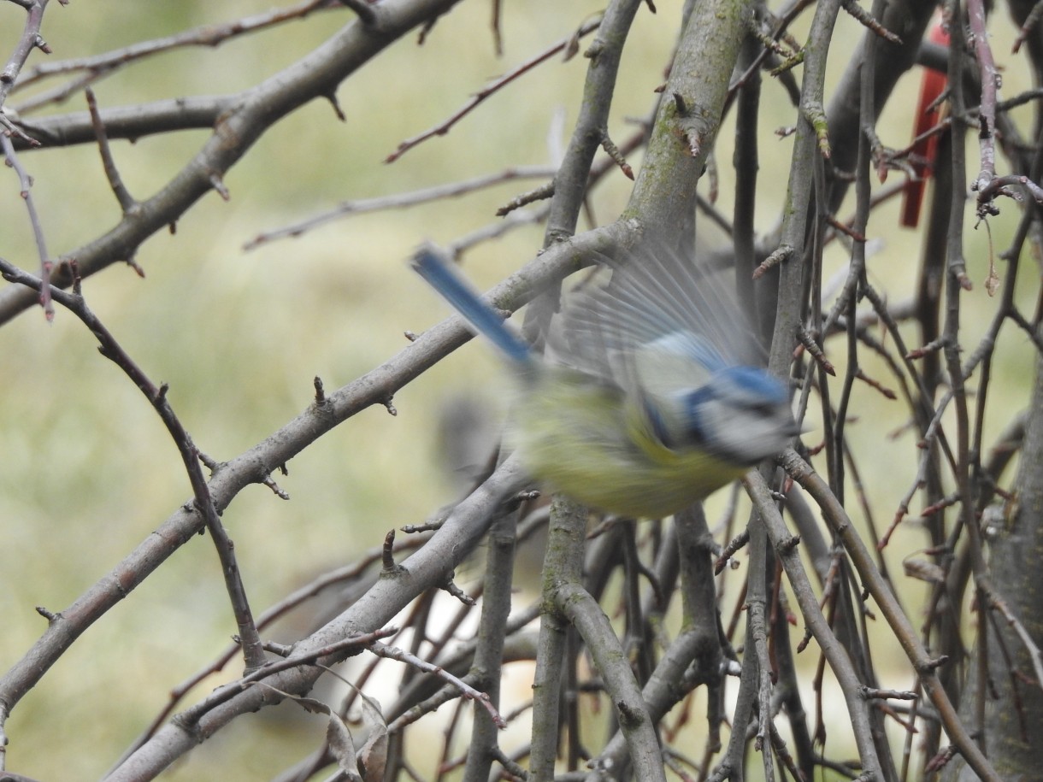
range to the blue tit bird: 47.6 centimetres
max dimension of the blue tit bird: 11.0 centimetres
